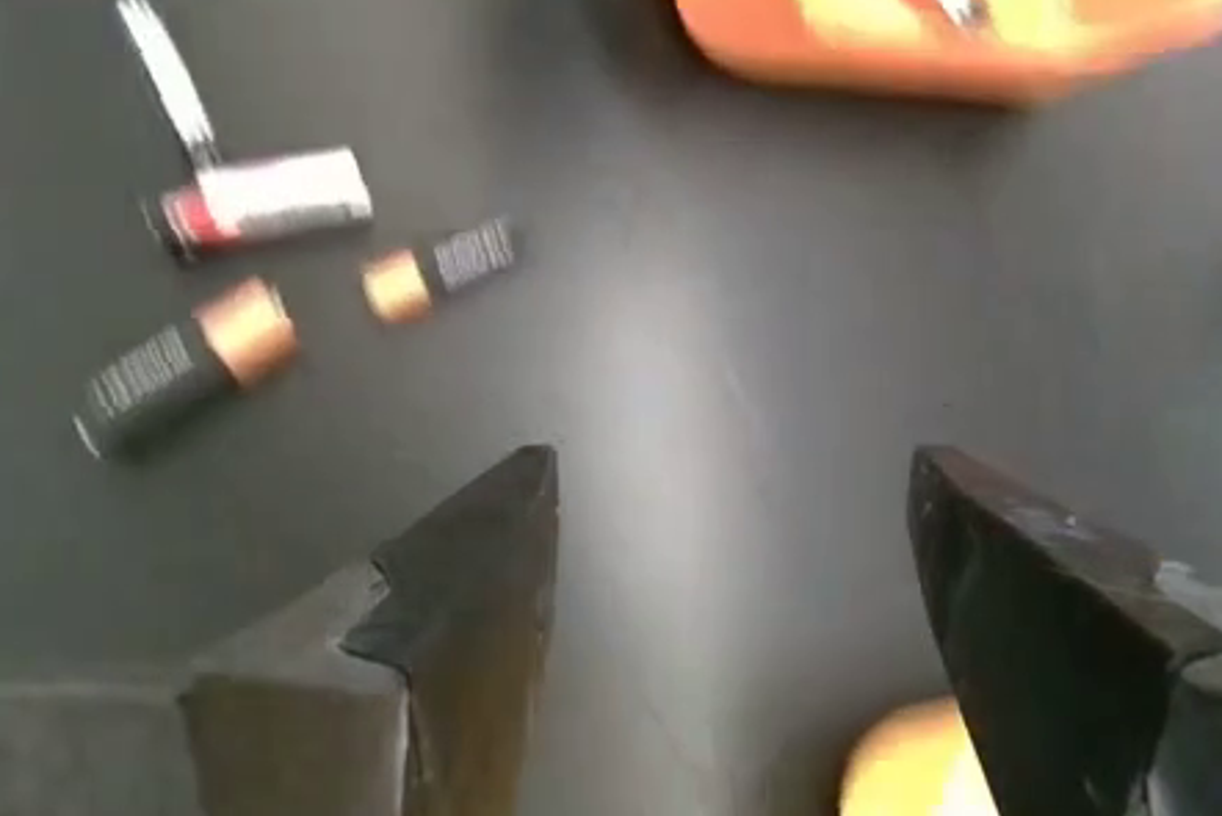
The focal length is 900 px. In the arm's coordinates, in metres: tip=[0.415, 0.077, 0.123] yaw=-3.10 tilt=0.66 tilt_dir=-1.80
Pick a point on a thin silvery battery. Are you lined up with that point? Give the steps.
Thin silvery battery: at (167, 76)
Where the gripper would land if lowered straight down: (579, 536)
Gap right in the picture ~ -0.109 m
Gap up in the picture ~ 0.109 m
Picture right, in the arm's axes = (cos(yaw), sin(yaw)) = (cos(-3.10), sin(-3.10)) = (-0.999, -0.042)
Picture up, in the arm's axes = (-sin(yaw), cos(yaw)) = (0.042, -0.999)
Move = gap right * picture right + gap up * picture up = -0.109 * (-0.999, -0.042) + 0.109 * (0.042, -0.999) = (0.113, -0.104) m
New position = tip + move = (0.415, 0.077) + (0.113, -0.104) = (0.528, -0.027) m
Length of the move = sqrt(0.113**2 + (-0.104)**2) = 0.154 m
Lined up (within 0.02 m)? 0.154 >= 0.02, so no
